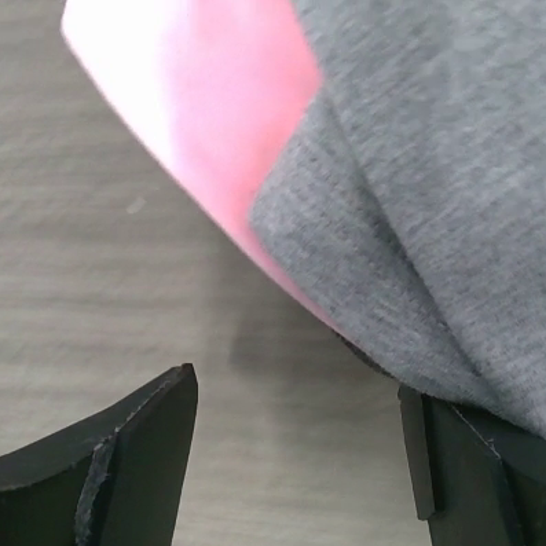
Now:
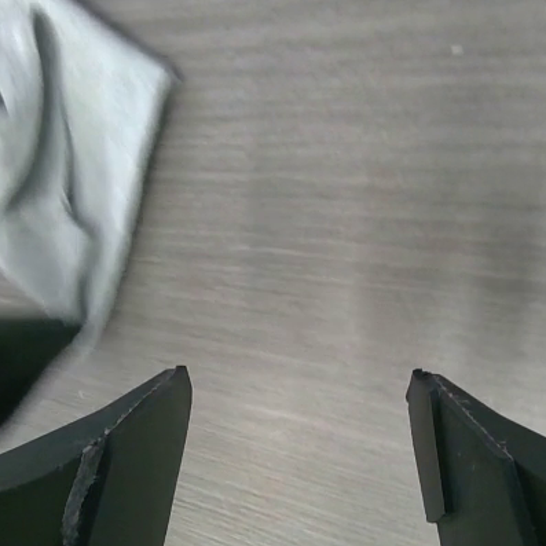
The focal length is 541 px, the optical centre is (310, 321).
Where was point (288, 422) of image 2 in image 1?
out of view
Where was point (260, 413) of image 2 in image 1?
out of view
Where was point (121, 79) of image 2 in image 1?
hidden
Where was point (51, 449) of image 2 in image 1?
on the gripper
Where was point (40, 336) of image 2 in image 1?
out of view
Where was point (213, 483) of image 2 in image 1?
out of view
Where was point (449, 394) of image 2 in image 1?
on the gripper
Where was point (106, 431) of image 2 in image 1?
on the gripper
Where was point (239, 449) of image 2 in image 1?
out of view
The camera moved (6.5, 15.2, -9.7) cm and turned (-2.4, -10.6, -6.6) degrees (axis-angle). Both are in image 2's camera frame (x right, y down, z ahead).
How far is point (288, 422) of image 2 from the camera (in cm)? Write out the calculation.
In image 1: out of view, so can't triangulate
Depth by eye ≈ 27.7 cm
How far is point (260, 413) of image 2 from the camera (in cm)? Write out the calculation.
In image 1: out of view, so can't triangulate
Depth by eye ≈ 28.4 cm
